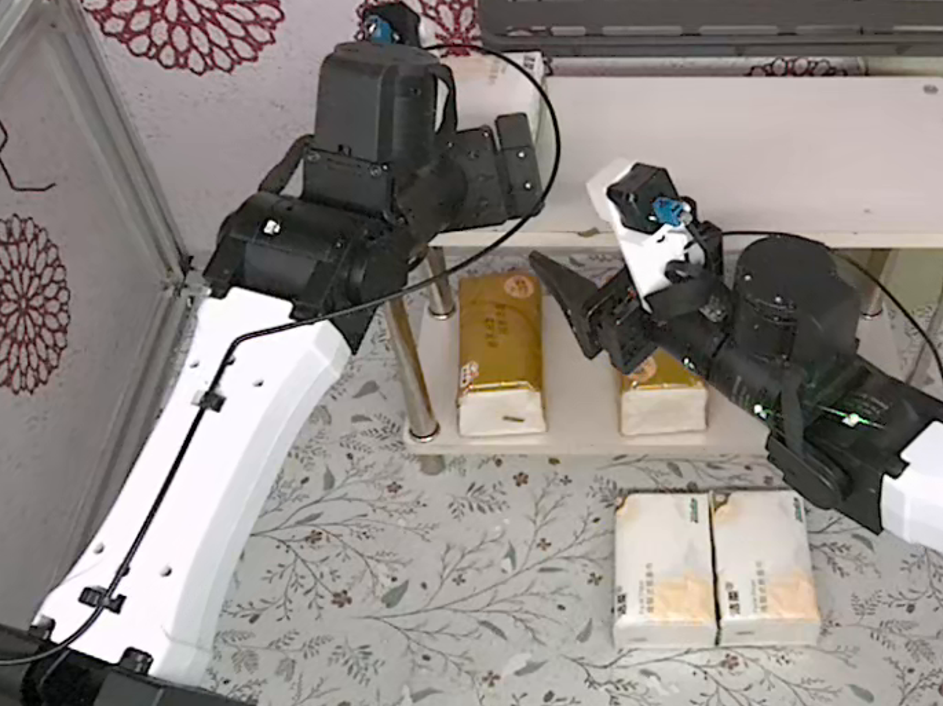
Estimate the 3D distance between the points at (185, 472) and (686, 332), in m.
0.304
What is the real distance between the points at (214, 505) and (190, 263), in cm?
89.7
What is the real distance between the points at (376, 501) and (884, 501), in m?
0.606
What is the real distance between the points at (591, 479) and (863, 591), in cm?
28.5
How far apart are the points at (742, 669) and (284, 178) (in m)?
0.596
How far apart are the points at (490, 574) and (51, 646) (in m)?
0.565
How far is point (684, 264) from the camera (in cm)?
62.1
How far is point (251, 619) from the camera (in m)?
0.946
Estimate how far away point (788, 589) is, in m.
0.899
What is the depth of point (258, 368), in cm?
48.3
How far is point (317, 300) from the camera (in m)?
0.492
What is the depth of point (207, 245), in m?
1.266
